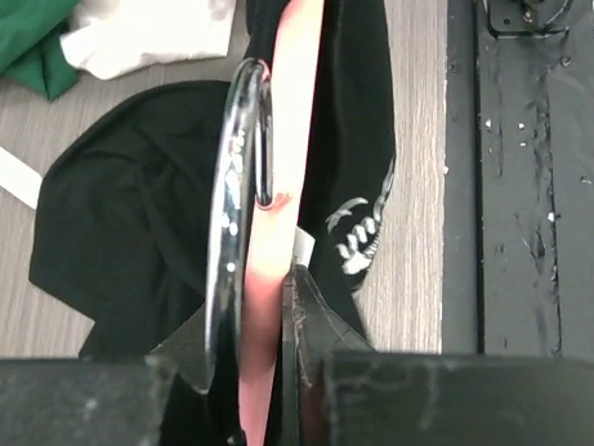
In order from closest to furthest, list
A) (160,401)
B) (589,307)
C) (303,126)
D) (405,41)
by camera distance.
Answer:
(160,401) → (303,126) → (589,307) → (405,41)

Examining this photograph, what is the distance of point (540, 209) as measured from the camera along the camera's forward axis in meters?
0.45

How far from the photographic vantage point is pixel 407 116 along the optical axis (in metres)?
0.48

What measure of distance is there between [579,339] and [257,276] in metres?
0.38

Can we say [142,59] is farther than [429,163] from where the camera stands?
Yes

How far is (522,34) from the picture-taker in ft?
1.57

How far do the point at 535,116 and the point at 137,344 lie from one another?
41.1 centimetres

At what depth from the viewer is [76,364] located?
0.03m

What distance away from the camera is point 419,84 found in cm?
48.8

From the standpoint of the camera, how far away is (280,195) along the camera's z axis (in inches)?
5.10

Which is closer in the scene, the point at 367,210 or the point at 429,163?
the point at 367,210

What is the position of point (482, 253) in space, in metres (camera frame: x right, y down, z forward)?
(0.161, 0.026, 0.445)

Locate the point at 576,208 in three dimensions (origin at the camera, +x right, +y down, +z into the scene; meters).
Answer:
(0.240, -0.013, 0.440)

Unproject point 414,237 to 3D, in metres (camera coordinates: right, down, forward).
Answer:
(0.104, 0.013, 0.456)

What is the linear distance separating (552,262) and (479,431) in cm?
45.1

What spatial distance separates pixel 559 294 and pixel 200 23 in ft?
1.38

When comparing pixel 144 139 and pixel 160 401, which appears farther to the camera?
pixel 144 139

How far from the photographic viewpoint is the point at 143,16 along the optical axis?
508 mm

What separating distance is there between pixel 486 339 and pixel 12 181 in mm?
468

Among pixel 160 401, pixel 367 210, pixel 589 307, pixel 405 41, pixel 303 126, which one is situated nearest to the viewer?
pixel 160 401

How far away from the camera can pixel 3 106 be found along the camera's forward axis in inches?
21.02

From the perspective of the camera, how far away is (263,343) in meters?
0.12

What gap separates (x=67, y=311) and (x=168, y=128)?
199mm
